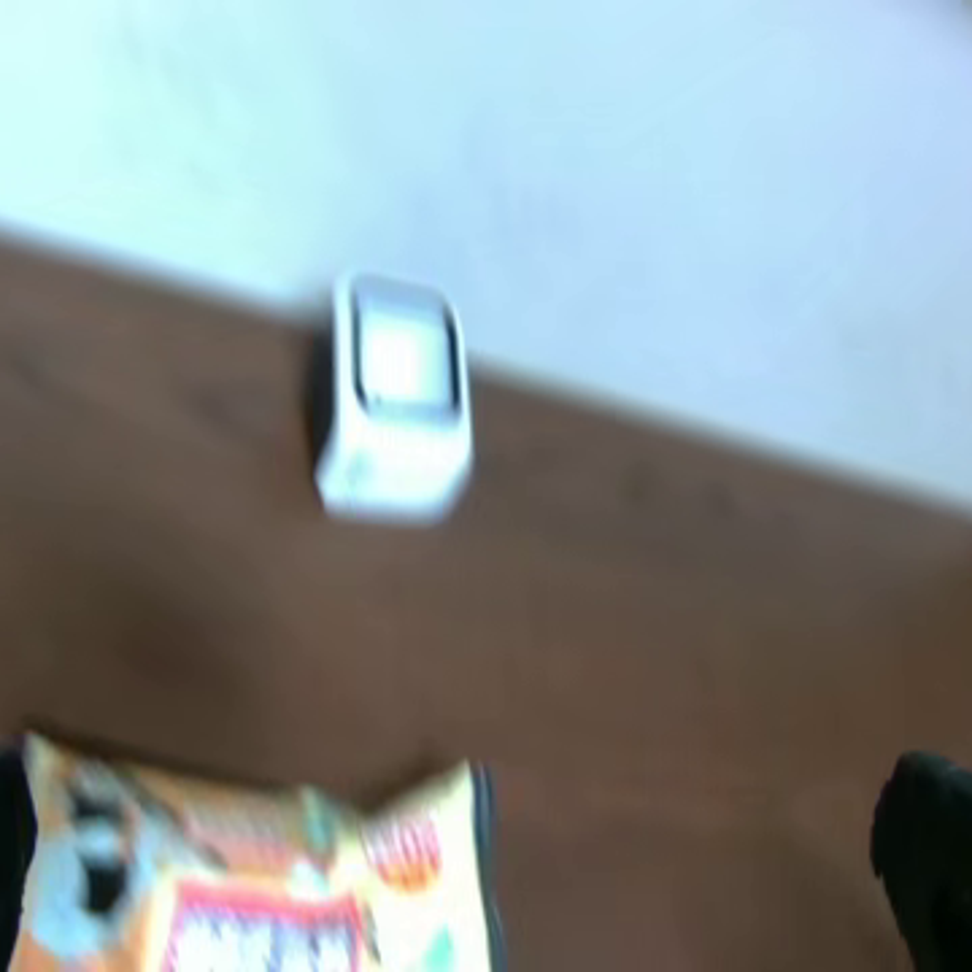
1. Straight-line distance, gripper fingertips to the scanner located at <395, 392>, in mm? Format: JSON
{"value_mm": 437}
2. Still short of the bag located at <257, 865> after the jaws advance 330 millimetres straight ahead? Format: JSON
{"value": false}
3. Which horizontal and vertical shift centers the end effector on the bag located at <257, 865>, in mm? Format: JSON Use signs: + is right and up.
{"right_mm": -80, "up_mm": -237}
